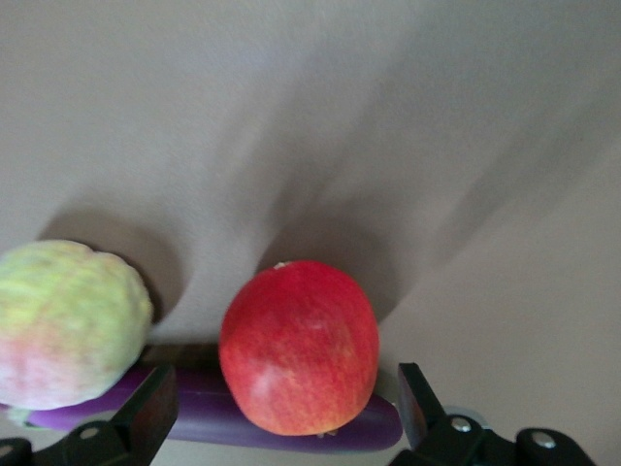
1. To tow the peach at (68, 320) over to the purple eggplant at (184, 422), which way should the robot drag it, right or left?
right
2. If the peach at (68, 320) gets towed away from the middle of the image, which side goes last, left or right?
right
